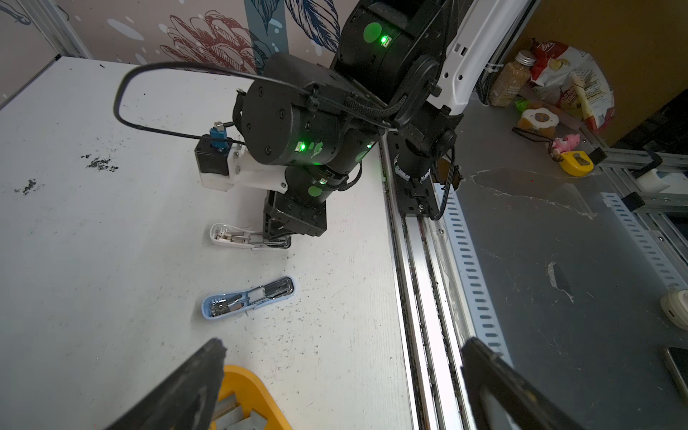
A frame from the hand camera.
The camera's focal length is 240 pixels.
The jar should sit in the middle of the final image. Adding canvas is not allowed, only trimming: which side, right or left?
left
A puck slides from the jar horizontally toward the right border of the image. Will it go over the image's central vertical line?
no
